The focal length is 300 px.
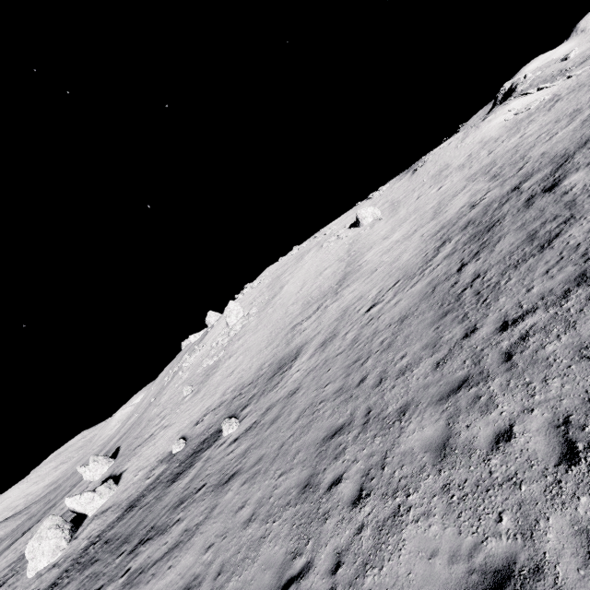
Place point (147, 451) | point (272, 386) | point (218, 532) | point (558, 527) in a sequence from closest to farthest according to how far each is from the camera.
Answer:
point (558, 527) → point (218, 532) → point (272, 386) → point (147, 451)

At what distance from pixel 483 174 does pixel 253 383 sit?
86.2 ft

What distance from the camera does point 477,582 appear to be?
4.01 metres

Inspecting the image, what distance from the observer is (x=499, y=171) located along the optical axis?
76.2 ft

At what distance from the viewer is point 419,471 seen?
6.09m

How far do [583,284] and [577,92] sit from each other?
33632mm

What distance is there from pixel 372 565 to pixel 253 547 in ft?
13.1

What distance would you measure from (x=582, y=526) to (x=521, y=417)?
200 cm

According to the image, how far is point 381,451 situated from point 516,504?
3243 mm

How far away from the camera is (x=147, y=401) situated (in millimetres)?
61625

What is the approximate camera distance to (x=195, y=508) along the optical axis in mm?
11953

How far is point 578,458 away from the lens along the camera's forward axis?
4.39m

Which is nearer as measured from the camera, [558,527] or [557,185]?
[558,527]

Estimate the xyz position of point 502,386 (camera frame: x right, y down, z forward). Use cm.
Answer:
(453, 200, 642)

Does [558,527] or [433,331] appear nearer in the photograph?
[558,527]

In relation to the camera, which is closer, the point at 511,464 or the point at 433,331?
the point at 511,464

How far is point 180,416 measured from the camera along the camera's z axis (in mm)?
29109

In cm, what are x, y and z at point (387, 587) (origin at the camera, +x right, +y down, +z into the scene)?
(148, 467, 471)

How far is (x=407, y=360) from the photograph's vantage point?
33.0ft

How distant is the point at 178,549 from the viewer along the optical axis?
10.2 meters

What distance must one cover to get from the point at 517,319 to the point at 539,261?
9.89 feet

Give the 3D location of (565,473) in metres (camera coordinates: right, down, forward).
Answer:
(3.98, 2.63, 4.34)

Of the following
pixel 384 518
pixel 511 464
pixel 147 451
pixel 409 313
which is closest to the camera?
pixel 511 464
